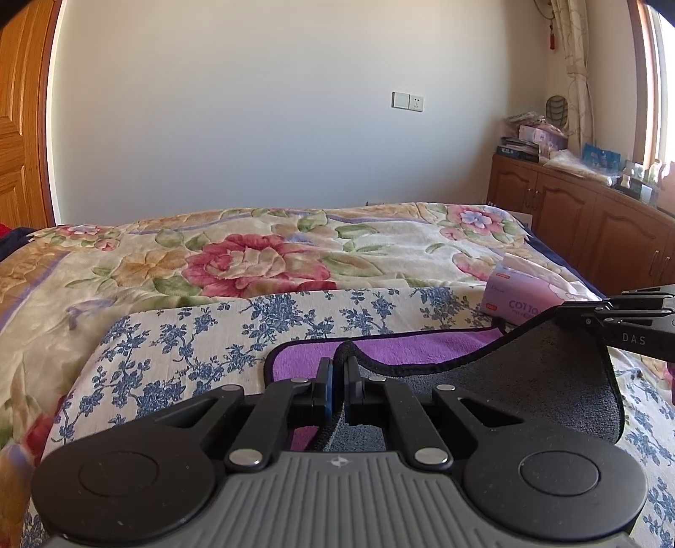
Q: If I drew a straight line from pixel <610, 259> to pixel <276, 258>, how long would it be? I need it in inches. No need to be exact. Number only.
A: 51
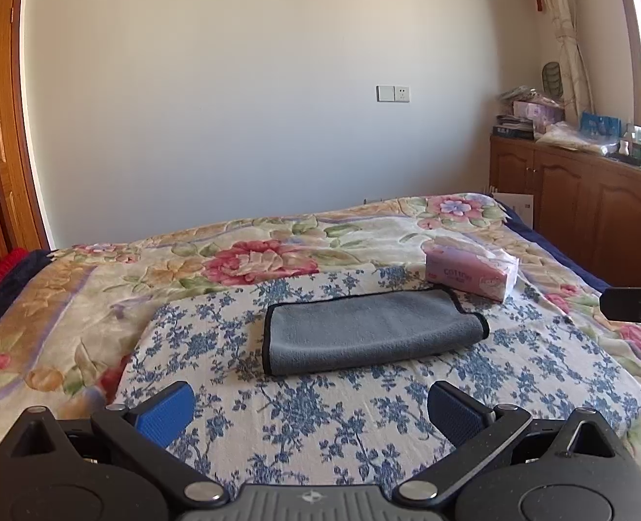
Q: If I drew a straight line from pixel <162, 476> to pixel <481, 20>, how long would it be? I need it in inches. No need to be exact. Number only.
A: 92
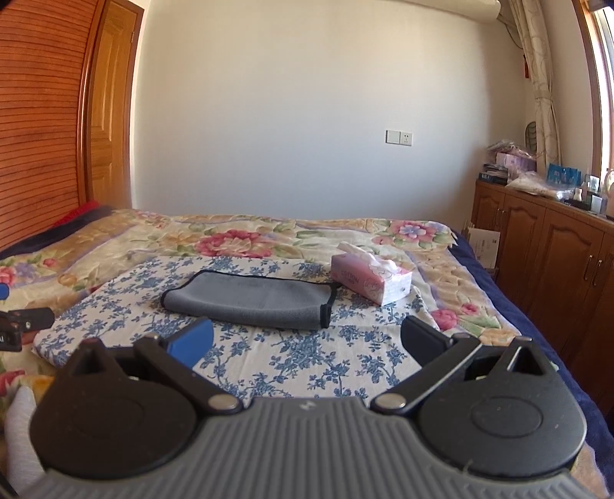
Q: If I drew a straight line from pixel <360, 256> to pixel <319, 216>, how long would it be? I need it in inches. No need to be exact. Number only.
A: 54
